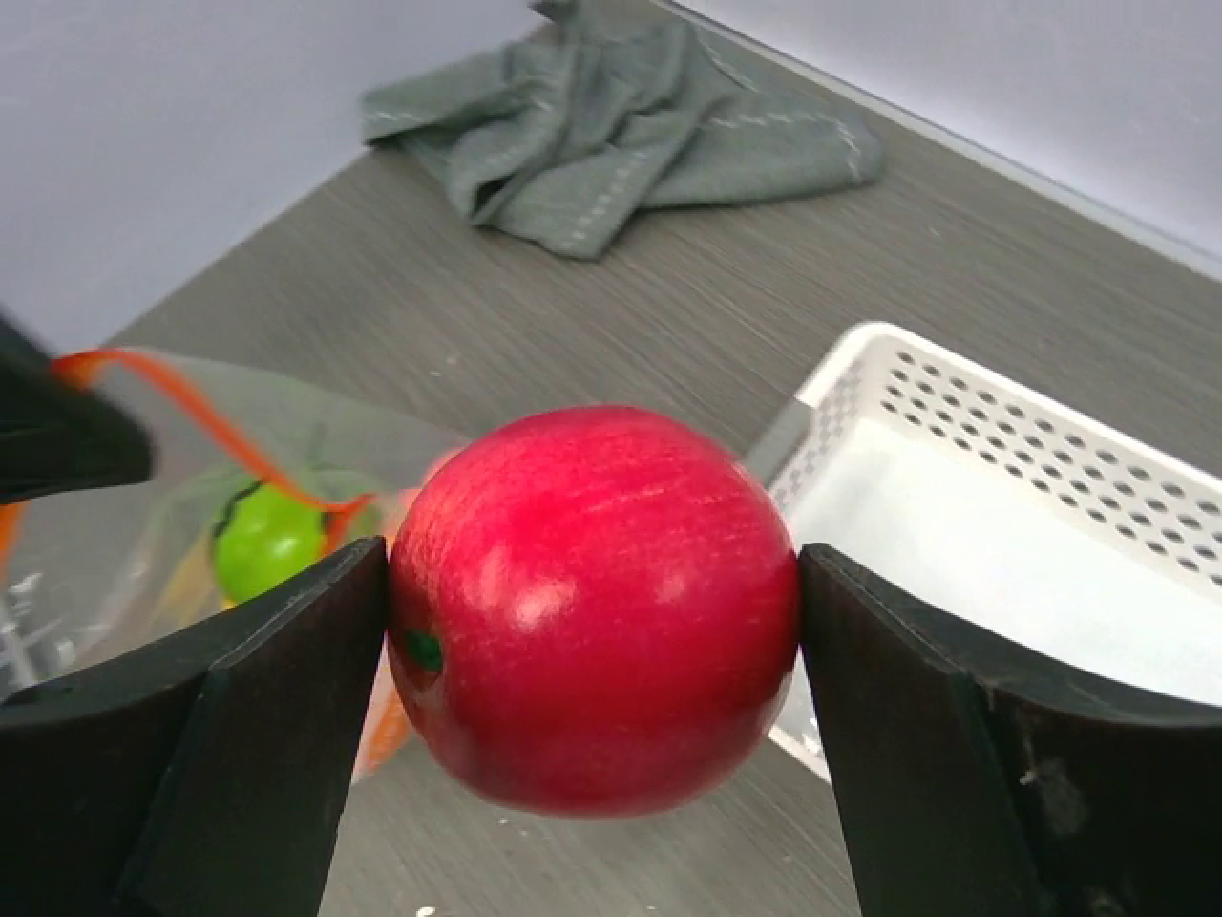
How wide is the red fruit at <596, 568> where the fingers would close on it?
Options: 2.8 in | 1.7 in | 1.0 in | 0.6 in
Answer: 2.8 in
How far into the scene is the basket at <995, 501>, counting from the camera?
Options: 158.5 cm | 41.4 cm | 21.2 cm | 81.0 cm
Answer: 41.4 cm
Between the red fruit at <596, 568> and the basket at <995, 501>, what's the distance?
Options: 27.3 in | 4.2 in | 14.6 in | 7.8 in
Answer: 14.6 in
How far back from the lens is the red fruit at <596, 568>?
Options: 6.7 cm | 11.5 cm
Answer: 11.5 cm
